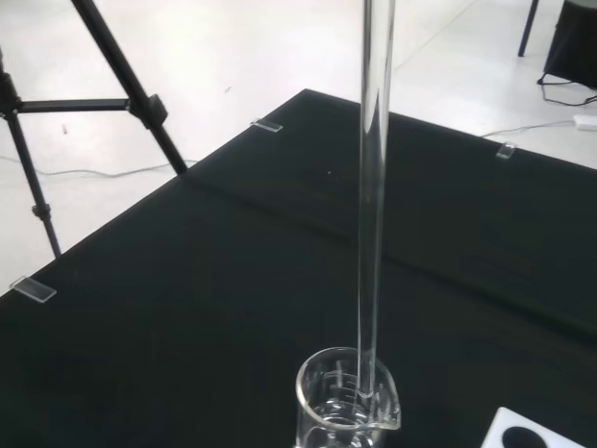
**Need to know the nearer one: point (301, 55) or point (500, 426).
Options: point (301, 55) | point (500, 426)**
point (500, 426)

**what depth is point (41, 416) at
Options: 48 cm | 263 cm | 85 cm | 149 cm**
48 cm

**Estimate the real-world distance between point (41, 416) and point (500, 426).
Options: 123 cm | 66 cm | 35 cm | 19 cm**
35 cm

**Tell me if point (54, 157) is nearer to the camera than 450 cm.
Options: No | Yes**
Yes

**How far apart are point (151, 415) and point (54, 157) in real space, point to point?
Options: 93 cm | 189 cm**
189 cm

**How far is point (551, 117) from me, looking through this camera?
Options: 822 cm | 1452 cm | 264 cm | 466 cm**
264 cm

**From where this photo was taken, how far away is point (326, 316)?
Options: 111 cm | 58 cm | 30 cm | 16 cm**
58 cm

